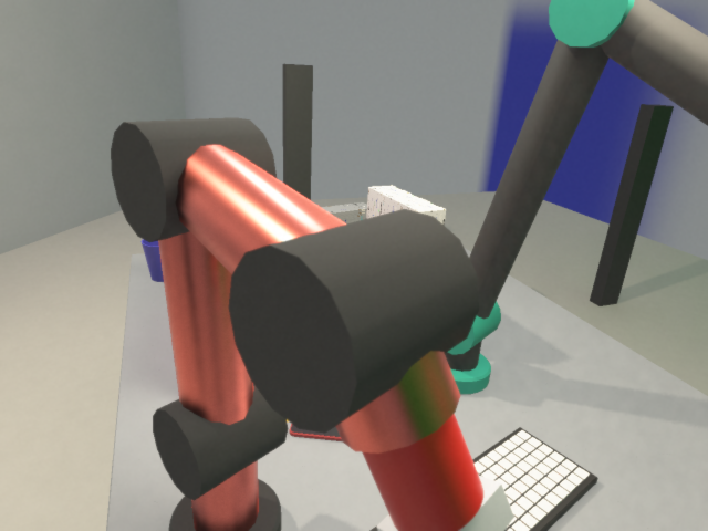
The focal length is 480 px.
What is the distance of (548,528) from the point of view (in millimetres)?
621

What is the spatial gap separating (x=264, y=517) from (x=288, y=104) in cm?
240.1

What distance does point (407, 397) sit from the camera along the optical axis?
25.4cm

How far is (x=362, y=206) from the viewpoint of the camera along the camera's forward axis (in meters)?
1.305

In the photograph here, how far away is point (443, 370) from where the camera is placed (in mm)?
271

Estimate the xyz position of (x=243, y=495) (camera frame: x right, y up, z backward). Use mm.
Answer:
(-122, -254, -536)

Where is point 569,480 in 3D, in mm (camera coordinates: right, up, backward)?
(304, -304, -684)

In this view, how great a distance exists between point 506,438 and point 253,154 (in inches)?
23.40

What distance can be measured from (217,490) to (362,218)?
0.871m

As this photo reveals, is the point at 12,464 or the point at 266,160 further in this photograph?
the point at 12,464

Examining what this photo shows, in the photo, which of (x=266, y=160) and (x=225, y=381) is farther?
(x=225, y=381)

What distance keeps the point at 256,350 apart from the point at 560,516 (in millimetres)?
569

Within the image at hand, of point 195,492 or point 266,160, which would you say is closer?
point 266,160

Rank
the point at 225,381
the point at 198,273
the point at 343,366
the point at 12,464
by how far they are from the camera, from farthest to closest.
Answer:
the point at 12,464 → the point at 225,381 → the point at 198,273 → the point at 343,366

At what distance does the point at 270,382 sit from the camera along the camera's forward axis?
0.868 ft

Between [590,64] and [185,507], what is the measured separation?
0.753 metres

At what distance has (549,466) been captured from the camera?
706 mm

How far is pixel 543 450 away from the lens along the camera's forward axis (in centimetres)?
73.5

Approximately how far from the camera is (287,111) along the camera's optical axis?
2666 mm

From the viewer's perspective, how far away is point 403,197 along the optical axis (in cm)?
97.3

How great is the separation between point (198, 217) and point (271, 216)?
0.078 meters

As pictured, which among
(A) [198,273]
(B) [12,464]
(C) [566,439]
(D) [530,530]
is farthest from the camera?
(B) [12,464]

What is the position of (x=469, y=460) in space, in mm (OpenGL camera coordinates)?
(69, -116, -288)
